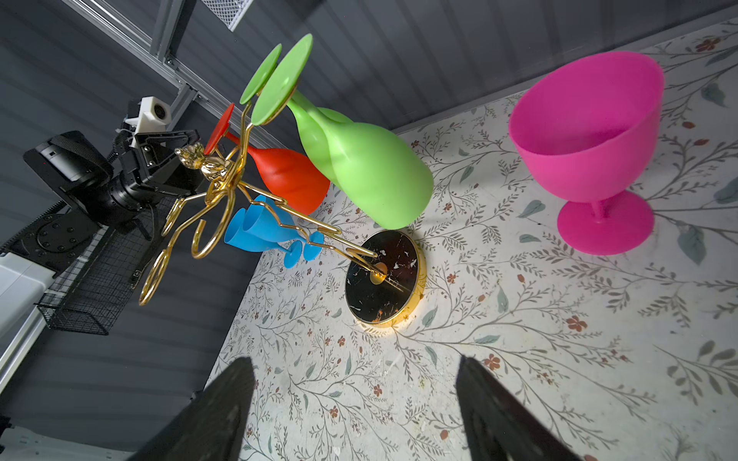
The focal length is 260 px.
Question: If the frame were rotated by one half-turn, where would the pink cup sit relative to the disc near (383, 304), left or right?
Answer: left

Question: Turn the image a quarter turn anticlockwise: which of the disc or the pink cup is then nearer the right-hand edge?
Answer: the disc

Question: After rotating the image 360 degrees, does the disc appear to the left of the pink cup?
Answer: yes

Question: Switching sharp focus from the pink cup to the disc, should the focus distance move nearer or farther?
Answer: farther

